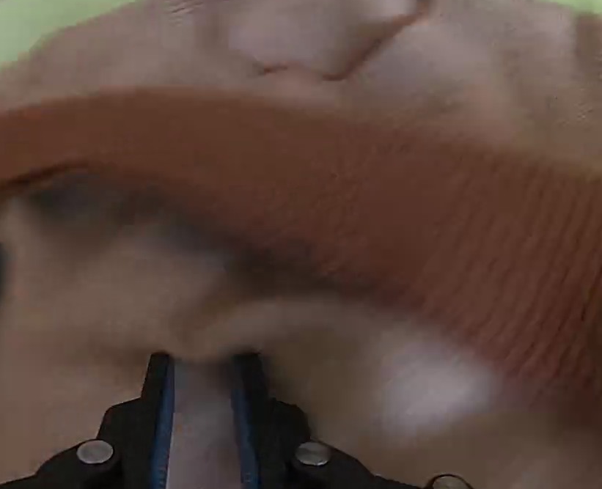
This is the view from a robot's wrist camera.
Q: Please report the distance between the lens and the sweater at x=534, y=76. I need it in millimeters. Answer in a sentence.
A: Looking through the camera, the sweater at x=534, y=76 is about 153 mm away.
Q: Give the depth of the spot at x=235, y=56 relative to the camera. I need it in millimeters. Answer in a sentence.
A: The spot at x=235, y=56 has a depth from the camera of 205 mm.
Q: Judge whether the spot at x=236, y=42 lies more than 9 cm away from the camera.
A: yes
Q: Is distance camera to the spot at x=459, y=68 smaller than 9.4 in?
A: yes
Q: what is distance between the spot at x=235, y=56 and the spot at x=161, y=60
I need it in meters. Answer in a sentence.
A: A string stretched from the spot at x=235, y=56 to the spot at x=161, y=60 would measure 0.05 m.
